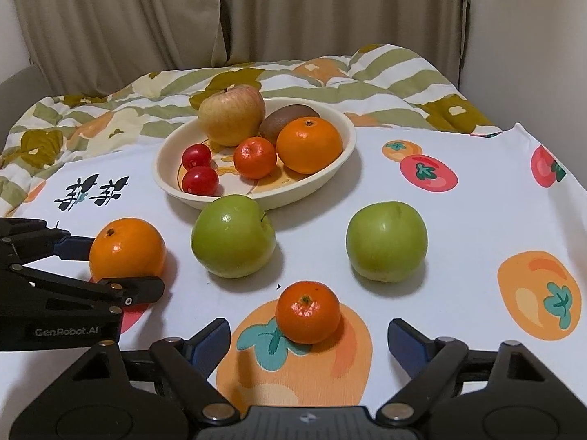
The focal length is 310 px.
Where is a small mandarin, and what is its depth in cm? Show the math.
Position in the image: (308, 312)
Edges: (274, 312), (341, 312)
Span in the image = 341 - 274 = 67 px
Physical span ≈ 3.7 cm
Distance = focal length × physical span / span in the image = 310 × 3.7 / 67 = 17.1 cm
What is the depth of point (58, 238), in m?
0.165
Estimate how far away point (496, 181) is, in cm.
27.0
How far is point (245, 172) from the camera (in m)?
0.258
